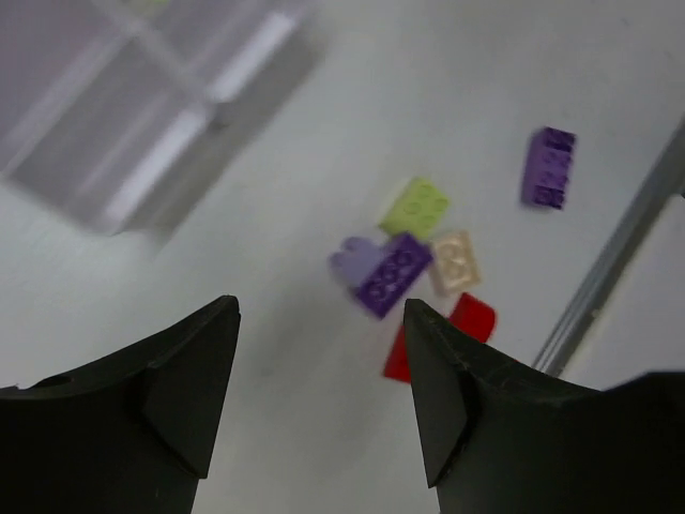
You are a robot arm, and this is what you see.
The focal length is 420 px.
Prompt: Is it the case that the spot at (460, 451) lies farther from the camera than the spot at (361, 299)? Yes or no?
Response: no

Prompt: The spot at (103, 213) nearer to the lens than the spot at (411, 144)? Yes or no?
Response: yes

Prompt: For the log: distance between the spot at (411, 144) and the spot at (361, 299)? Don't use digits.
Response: thirteen centimetres

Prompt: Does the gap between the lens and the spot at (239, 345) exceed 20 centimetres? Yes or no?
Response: yes

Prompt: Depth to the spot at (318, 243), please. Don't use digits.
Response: thirty-two centimetres

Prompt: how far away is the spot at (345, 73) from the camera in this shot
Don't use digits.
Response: thirty-one centimetres

